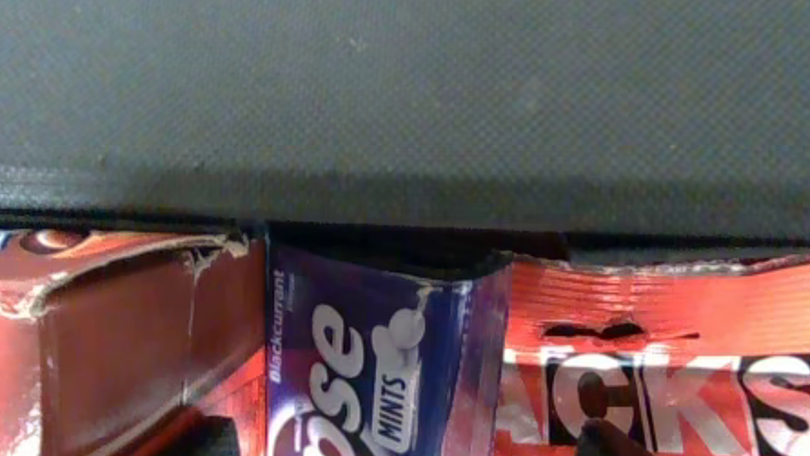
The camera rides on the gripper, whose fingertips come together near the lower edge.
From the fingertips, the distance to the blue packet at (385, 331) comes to 2.5 cm.
